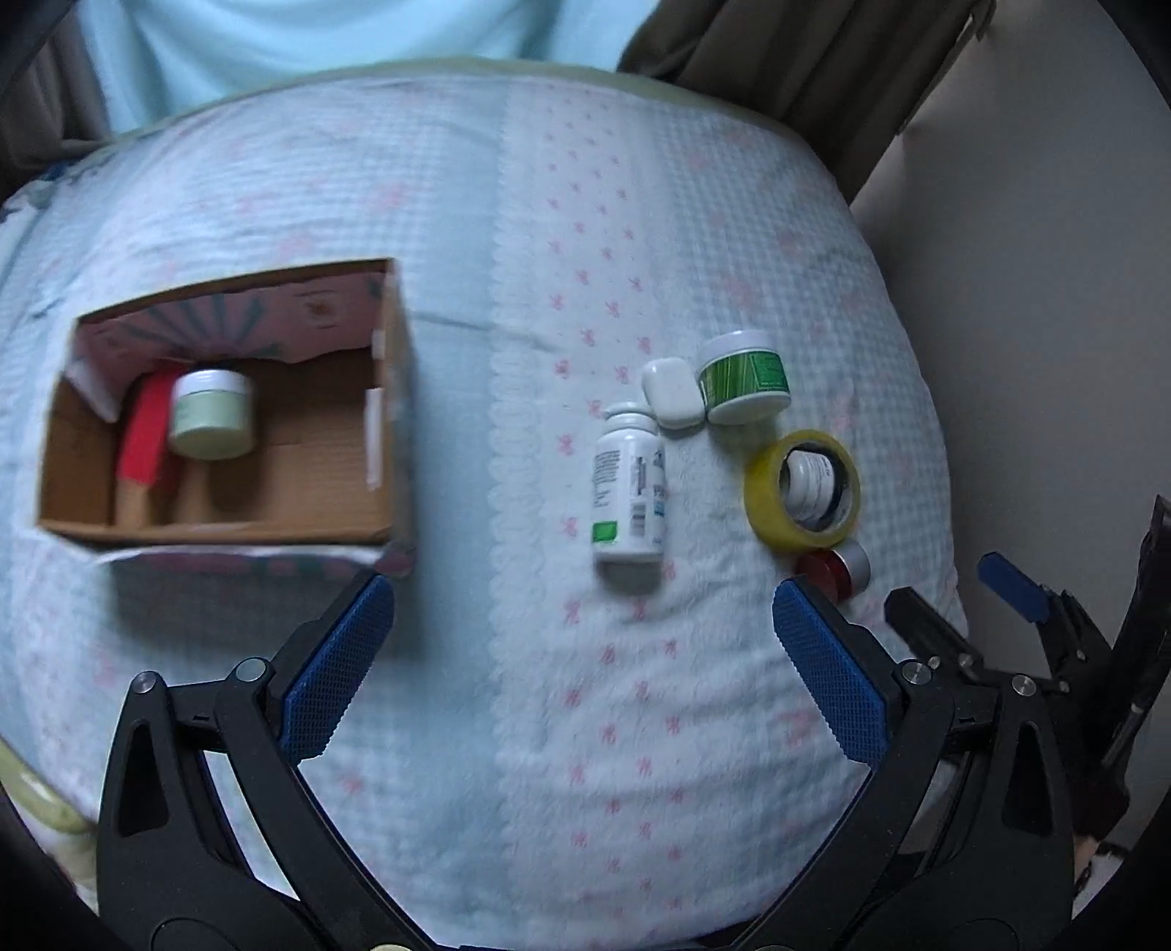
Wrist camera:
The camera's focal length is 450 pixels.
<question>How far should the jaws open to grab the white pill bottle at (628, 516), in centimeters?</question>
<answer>4.8 cm</answer>
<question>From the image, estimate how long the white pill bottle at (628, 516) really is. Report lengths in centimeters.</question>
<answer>10.8 cm</answer>
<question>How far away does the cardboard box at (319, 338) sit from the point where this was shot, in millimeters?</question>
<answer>279 mm</answer>
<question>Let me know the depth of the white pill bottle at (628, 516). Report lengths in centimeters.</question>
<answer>27.4 cm</answer>
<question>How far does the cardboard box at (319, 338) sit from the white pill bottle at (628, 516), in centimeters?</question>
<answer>25.1 cm</answer>
